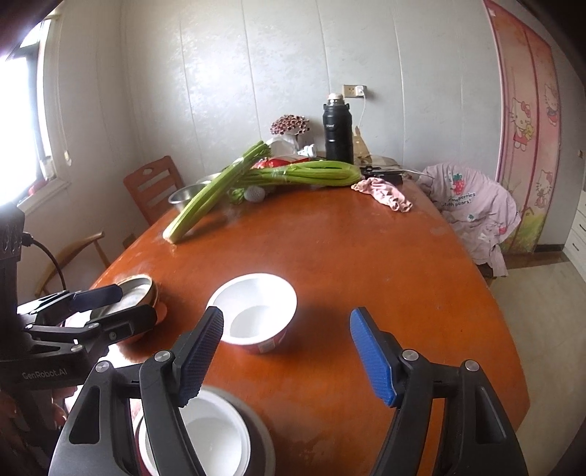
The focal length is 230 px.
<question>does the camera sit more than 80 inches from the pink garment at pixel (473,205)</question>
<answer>No.</answer>
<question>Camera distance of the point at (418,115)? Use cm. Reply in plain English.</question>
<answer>Relative to the camera, the point at (418,115) sits at a depth of 92.0 centimetres.</answer>
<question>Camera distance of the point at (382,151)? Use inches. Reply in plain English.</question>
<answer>The distance between the lens and the point at (382,151) is 42.9 inches.</answer>
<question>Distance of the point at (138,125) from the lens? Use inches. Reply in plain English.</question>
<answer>The estimated depth of the point at (138,125) from the camera is 43.8 inches.</answer>
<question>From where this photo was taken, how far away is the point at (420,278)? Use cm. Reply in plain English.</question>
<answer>Measured from the camera, the point at (420,278) is 32.3 centimetres away.</answer>
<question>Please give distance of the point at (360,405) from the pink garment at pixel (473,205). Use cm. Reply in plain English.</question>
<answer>A string stretched from the point at (360,405) to the pink garment at pixel (473,205) would measure 120.3 centimetres.</answer>
